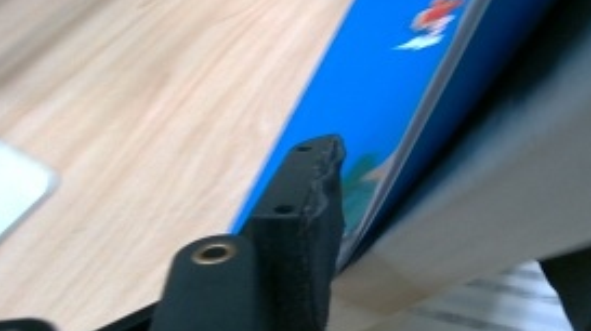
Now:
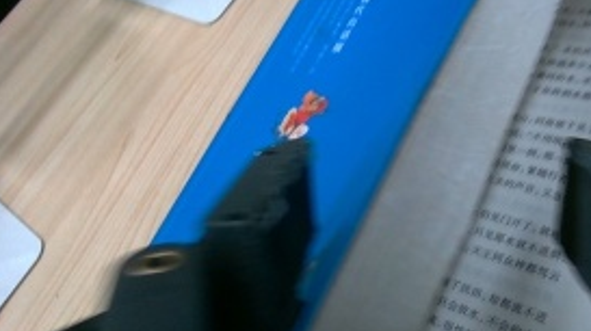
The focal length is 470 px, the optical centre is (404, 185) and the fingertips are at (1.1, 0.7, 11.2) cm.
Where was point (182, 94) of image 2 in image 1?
[231, 42]
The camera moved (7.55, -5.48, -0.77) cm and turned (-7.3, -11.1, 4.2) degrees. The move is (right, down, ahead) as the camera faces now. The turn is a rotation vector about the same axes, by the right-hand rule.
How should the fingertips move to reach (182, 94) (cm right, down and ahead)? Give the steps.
Same point in image 1: (231, 42)
Lens distortion: small
Corrected for the turn = (231, 42) rotated by (7.3, 11.1, -4.2) degrees = (311, -7)
Parallax in x = 311 - 182 = 129 px
Pixels from centre = 311 - 404 = -93 px
Depth = (focal length * move right - pixels from centre * move ahead) / parallax = (470 * 7.55 - (-93) * (-0.77)) / 129 = (3548.5 - 71.61) / 129 = 3476.89 / 129 = 27.0 cm
Right of the camera = (x - centre x) * depth / focal length = (182 - 404) * 27.0 / 470 = -12.8 cm
Down from the camera = (y - centre y) * depth / focal length = (94 - 185) * 27.0 / 470 = -5.2 cm
Offset = (right, down, depth) - fingertips = (-12.8, -5.2, 27.0) - (1.1, 0.7, 11.2) = (-13.9, -5.9, 15.8) cm
Is that point where the fingertips would close? no
